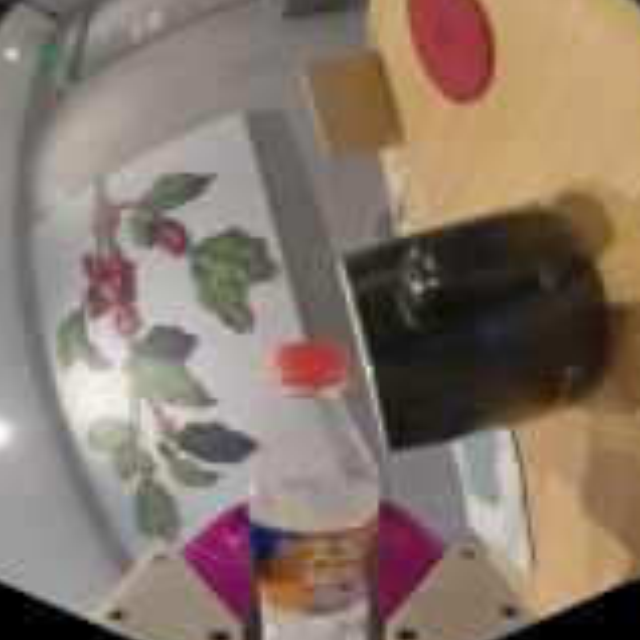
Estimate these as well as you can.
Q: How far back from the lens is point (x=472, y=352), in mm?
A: 115 millimetres
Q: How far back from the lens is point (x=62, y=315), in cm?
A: 129.2 centimetres
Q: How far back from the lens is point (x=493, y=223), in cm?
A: 12.9 centimetres
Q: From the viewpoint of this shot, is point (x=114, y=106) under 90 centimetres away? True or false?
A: False
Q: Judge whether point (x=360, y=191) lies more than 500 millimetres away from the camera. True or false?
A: True
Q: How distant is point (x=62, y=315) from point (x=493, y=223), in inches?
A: 67.0 inches
